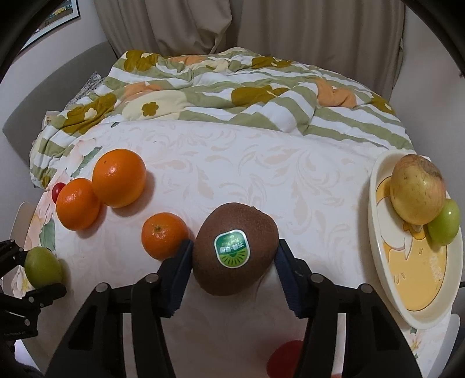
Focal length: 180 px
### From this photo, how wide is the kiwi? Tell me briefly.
About 0.047 meters.

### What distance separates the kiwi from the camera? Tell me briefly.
0.092 meters from the camera.

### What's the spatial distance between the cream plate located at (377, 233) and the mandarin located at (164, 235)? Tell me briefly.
It's about 0.151 meters.

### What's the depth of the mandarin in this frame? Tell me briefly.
It's 0.112 meters away.

